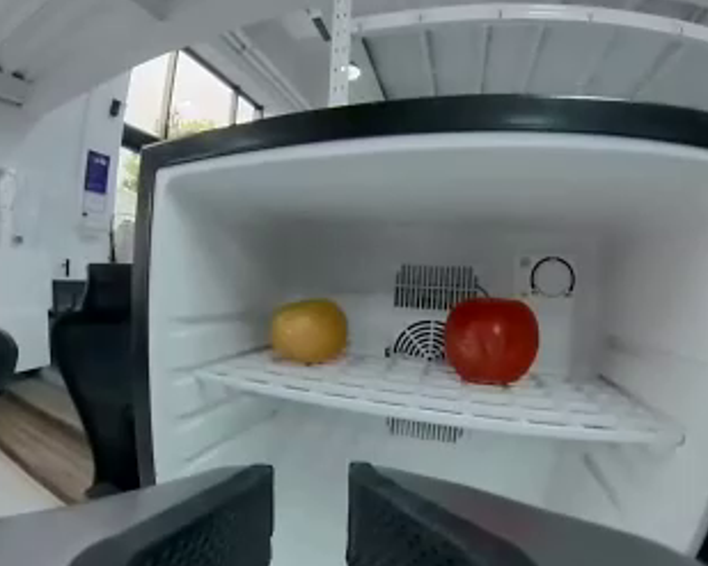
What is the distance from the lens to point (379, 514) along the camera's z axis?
86 millimetres

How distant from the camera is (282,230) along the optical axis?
1.235 ft

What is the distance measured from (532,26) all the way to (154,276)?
104.7cm

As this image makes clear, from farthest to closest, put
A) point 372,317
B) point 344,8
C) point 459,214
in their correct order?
1. point 344,8
2. point 372,317
3. point 459,214

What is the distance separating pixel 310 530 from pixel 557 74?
1356mm

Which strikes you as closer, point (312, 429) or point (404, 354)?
point (404, 354)

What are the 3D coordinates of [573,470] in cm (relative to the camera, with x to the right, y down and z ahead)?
(23.1, 18.9, 30.3)

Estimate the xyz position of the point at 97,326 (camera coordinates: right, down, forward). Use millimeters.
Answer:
(-703, 119, 793)

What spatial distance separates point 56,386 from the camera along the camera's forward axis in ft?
7.450

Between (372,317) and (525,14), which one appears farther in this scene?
(525,14)

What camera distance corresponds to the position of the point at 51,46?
1.673 metres

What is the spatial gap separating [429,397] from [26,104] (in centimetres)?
376.3

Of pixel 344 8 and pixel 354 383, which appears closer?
pixel 354 383

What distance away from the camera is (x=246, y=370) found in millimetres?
275

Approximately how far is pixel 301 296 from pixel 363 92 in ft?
3.513

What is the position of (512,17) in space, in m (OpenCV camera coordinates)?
(0.409, -0.657, 0.717)

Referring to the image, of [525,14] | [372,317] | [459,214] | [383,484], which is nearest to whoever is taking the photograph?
[383,484]

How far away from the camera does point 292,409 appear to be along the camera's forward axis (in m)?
0.415

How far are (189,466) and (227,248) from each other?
19.7 cm

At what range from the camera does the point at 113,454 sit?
2.383ft

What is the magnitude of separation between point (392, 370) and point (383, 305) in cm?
8.8

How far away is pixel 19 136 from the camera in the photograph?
6.681ft

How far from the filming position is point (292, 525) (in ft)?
1.350
